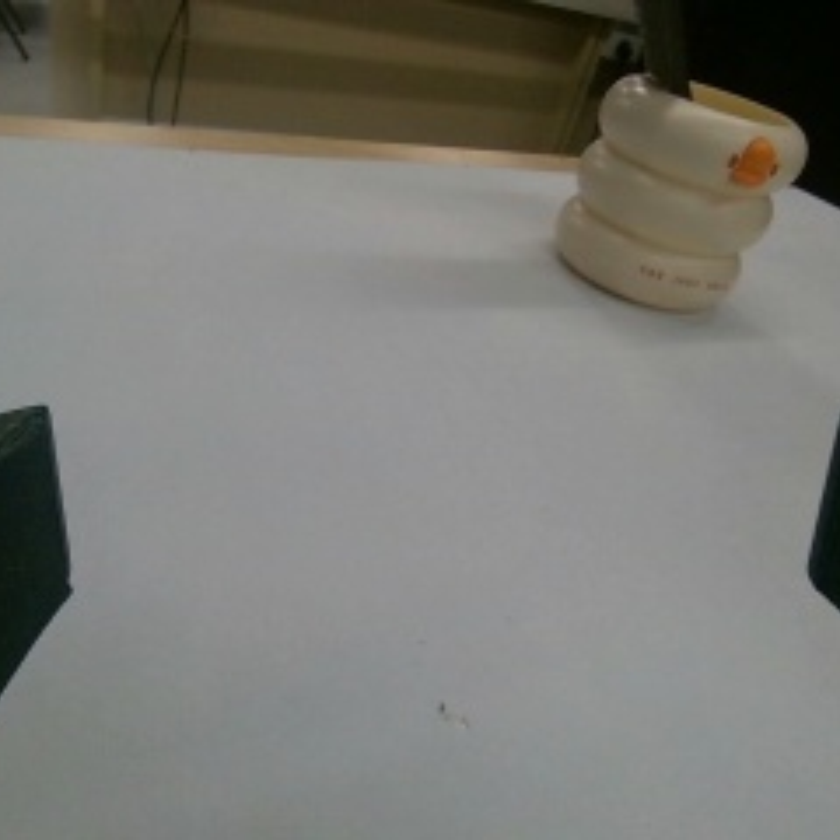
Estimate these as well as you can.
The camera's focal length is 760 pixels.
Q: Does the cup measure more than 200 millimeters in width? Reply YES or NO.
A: NO
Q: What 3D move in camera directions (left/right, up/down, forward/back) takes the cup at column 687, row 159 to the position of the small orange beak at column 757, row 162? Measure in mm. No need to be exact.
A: right by 29 millimeters; down by 4 millimeters; back by 9 millimeters
